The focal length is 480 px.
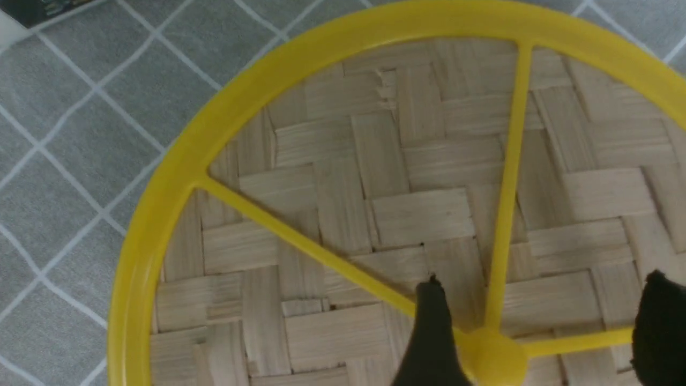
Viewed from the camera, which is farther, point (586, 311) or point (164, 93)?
point (164, 93)

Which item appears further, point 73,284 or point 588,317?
point 73,284

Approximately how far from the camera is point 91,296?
237mm

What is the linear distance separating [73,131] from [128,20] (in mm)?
64

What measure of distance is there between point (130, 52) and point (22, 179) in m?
0.084

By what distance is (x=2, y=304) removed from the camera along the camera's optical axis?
9.36 inches

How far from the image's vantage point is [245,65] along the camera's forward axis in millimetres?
248

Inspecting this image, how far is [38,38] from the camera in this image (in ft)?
0.837

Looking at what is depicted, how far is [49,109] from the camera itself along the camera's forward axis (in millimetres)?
250

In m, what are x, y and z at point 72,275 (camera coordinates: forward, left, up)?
(0.238, 0.133, -0.039)

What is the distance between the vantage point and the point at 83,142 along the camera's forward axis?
0.809ft

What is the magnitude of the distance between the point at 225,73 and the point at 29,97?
10.2 centimetres

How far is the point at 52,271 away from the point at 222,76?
128 millimetres

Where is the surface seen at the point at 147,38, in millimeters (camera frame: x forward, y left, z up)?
(253, 102, 82)

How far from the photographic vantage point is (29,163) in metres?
0.246

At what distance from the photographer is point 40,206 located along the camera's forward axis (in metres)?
0.243

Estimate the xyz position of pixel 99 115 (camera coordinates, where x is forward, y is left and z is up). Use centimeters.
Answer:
(24.8, 12.4, 4.1)

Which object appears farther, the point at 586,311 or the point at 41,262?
the point at 41,262

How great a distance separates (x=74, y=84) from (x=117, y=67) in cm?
2.4

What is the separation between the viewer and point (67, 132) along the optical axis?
9.75 inches

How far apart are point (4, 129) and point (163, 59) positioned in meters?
0.088
